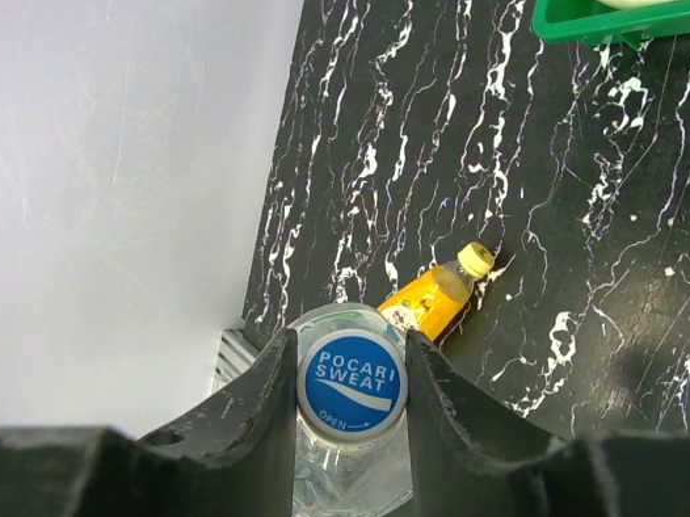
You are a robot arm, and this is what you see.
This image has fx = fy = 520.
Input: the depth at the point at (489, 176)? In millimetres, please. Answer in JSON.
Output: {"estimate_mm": 493}
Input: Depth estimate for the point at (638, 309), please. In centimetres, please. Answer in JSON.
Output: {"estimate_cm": 37.6}
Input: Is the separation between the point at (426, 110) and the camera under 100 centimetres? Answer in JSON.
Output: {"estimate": true}
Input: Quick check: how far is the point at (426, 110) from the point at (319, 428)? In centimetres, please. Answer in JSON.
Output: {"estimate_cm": 49.8}
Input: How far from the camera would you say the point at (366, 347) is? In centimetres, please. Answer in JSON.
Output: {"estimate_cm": 12.6}
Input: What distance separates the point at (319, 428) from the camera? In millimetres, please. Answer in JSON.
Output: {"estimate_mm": 120}
